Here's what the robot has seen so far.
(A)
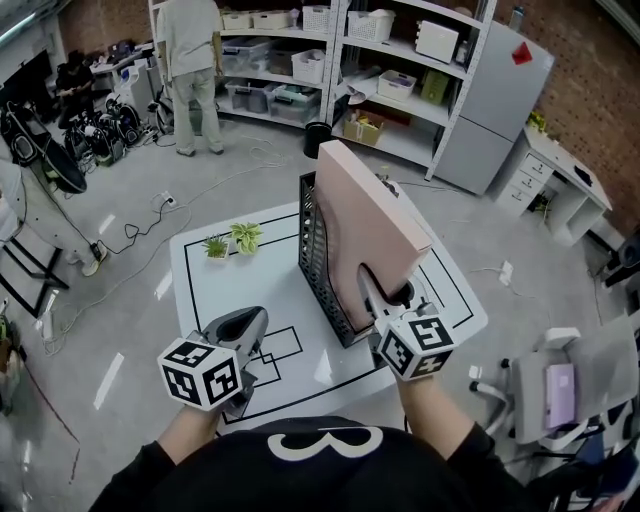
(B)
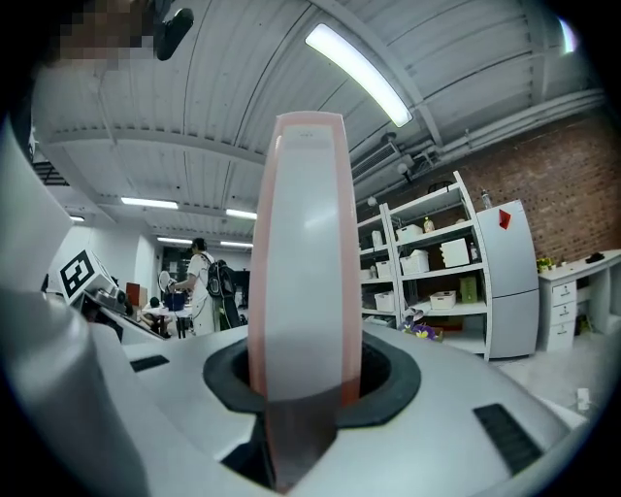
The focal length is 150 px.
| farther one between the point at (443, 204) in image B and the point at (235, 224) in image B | the point at (235, 224) in image B |
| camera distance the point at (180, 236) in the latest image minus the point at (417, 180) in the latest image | 2.01m |
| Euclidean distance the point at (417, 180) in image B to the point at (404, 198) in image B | 0.40m |
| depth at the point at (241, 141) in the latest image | 1.71m |
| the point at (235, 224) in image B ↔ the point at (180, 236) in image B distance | 2.11m |
